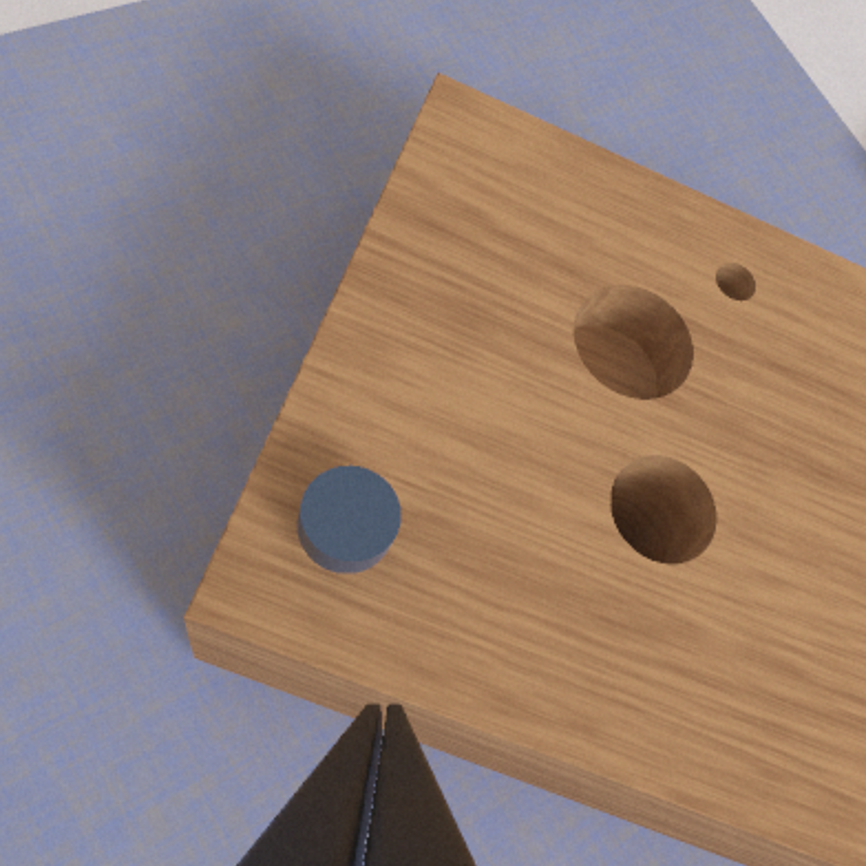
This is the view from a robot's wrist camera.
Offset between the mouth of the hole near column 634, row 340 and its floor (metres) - 0.018 m
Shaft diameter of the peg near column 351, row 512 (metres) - 0.018 m
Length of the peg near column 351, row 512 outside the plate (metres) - 0.009 m
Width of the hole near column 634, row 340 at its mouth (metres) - 0.028 m
